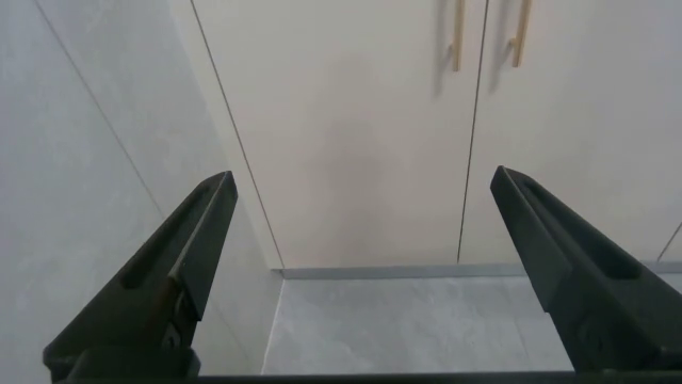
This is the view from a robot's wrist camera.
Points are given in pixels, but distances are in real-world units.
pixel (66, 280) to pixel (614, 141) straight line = 79.3 cm
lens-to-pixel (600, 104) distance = 54.1 cm
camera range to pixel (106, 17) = 37.0 cm
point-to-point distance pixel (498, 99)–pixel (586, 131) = 17.2 cm
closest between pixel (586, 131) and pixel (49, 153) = pixel (49, 153)
